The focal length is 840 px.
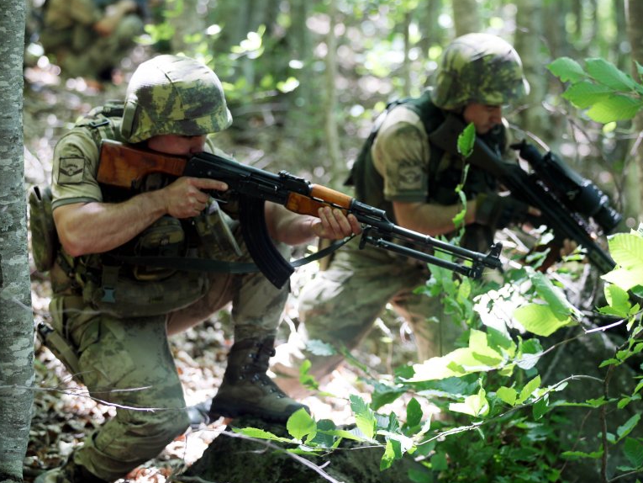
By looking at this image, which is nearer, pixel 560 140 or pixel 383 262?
pixel 383 262

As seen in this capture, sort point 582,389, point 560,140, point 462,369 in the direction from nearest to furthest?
1. point 462,369
2. point 582,389
3. point 560,140

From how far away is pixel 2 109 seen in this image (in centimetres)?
285

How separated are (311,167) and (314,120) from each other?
1381 millimetres

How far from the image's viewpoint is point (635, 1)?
4.77m

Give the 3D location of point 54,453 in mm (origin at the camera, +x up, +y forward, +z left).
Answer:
(-1035, 4111, 1304)

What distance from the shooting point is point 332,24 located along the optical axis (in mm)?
7978

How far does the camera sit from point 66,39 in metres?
11.7

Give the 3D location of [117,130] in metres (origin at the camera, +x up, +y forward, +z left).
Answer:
(0.50, 3.82, 0.93)

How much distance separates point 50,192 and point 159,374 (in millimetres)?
944

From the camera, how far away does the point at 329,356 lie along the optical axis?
4.58m

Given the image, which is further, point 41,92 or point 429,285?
point 41,92

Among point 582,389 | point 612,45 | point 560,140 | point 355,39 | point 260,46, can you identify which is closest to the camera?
point 582,389

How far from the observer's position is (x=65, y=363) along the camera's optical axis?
12.4 feet

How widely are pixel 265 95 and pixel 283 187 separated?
12.3 ft

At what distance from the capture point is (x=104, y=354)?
363cm

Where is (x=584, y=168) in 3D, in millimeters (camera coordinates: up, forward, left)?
(925, 10625, -3347)

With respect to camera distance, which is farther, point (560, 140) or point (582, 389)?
point (560, 140)

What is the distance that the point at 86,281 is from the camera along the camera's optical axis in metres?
3.71

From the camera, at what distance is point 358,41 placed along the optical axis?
1713cm

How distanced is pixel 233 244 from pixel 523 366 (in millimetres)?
1657

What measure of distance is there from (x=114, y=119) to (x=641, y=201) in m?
3.16

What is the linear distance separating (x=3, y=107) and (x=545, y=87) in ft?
27.4
